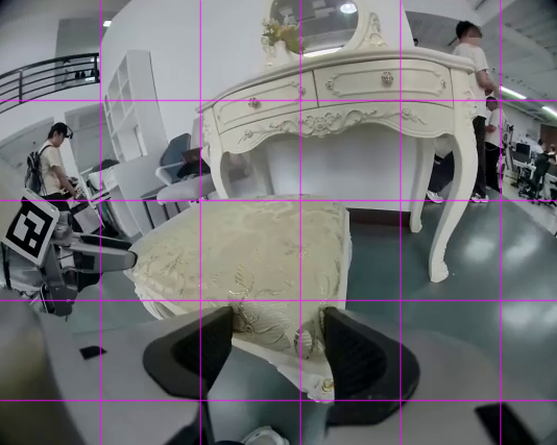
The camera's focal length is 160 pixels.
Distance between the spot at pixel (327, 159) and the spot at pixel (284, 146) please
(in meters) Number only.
0.270
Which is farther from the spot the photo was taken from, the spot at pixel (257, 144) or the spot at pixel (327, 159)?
spot at pixel (327, 159)
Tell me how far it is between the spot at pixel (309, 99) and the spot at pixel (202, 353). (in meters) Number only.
0.582
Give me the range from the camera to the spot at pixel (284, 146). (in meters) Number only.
0.922
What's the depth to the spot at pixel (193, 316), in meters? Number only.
0.071
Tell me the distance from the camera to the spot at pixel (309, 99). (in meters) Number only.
0.416
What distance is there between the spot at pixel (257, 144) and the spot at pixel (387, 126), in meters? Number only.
0.416
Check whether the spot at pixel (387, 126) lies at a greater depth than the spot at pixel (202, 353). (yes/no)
yes
